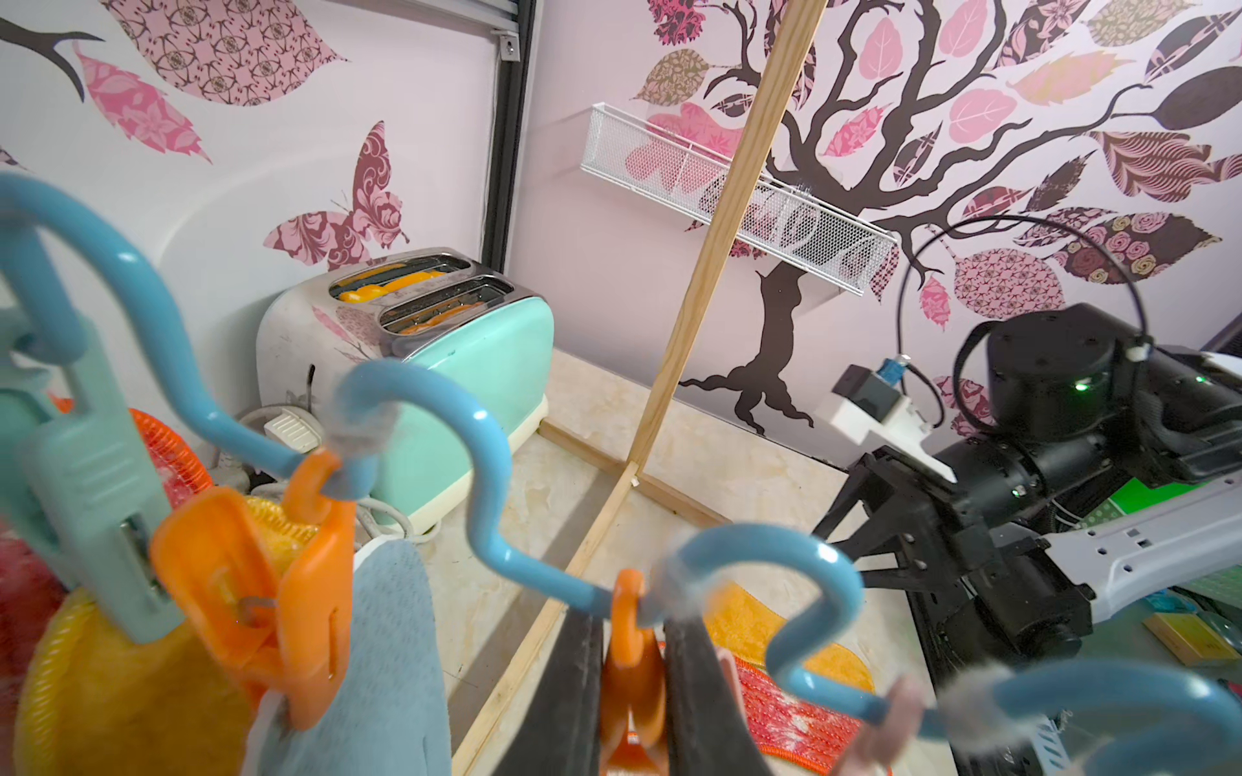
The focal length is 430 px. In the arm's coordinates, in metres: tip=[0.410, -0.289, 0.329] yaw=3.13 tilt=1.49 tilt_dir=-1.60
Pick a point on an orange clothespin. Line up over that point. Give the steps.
Orange clothespin: pixel (631, 680)
Going straight down, the gripper lands at: (626, 616)
Gap right in the picture ~ -0.001 m
Gap up in the picture ~ -0.016 m
Picture right, in the arm's axes = (cos(yaw), sin(yaw)) = (cos(3.13), sin(3.13)) = (-1.000, 0.012)
Picture up, in the arm's axes = (-sin(yaw), cos(yaw)) = (-0.012, -1.000)
Move = gap right * picture right + gap up * picture up = -0.001 * (-1.000, 0.012) + (-0.016) * (-0.012, -1.000) = (0.001, 0.016) m
New position = tip + move = (0.410, -0.289) + (0.001, 0.016) = (0.411, -0.273) m
Length of the move = sqrt(0.001**2 + 0.016**2) = 0.016 m
Lined up to begin with (within 0.02 m)? 0.016 < 0.02, so yes
